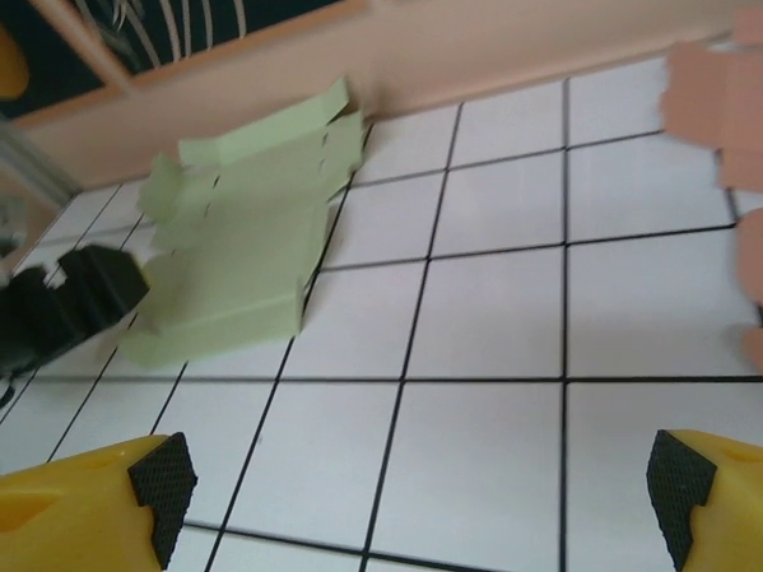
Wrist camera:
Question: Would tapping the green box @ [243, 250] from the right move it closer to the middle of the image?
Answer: no

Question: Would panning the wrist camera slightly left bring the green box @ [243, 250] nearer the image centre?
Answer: yes

